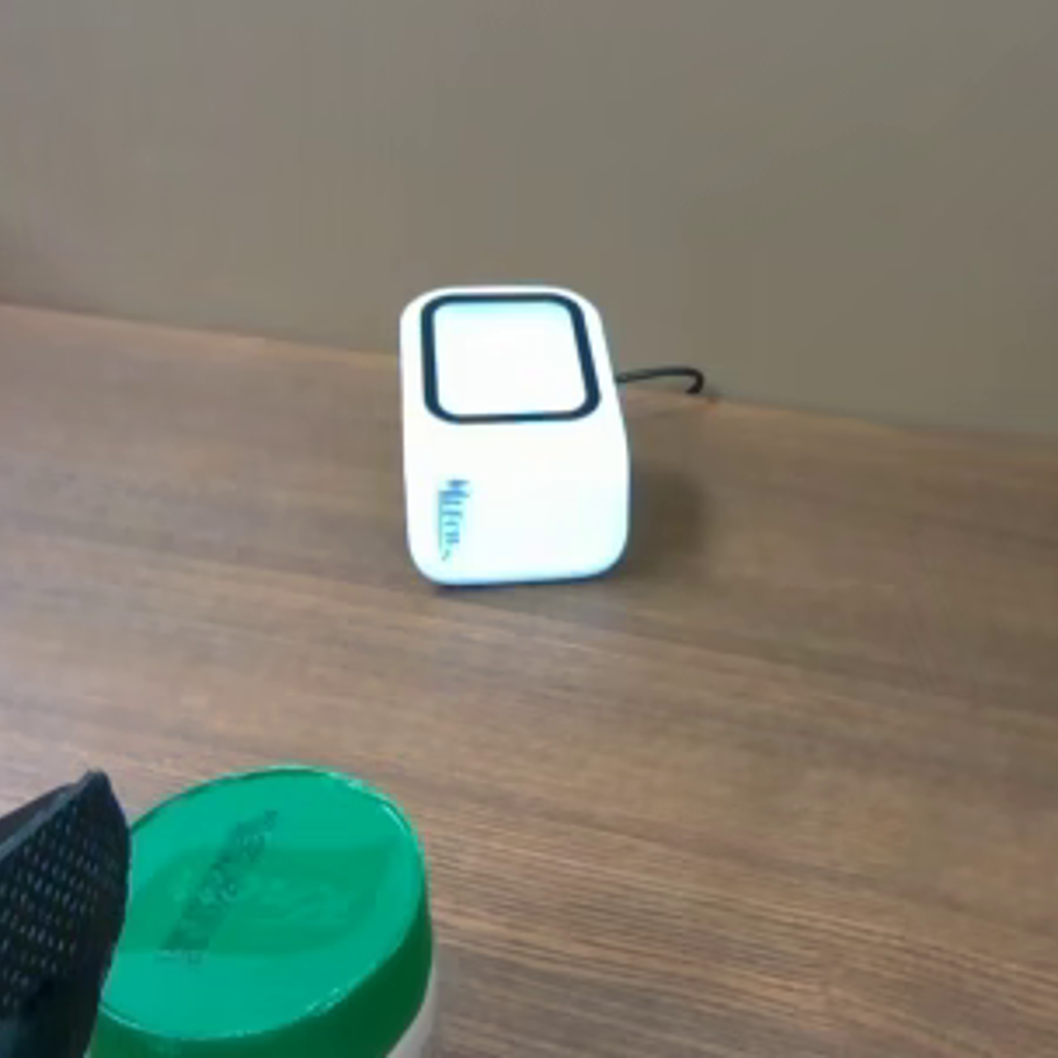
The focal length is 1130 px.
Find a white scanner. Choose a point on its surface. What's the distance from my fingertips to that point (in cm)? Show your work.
Where the fingertips would meet: pixel (669, 842), depth: about 9.5 cm
White scanner: pixel (516, 433), depth: about 44.8 cm
Ahead = object depth - fingertip depth = 44.8 - 9.5 = 35.3 cm
Right of the fingertips: about -6.1 cm
Down from the fingertips: about -3.3 cm
Distance = sqrt(ahead^2 + right^2 + down^2) = sqrt(35.3^2 + (-6.1)^2 + (-3.3)^2) = 36.0 cm
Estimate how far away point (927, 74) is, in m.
0.552
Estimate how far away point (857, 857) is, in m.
0.341
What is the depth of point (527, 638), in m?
0.429
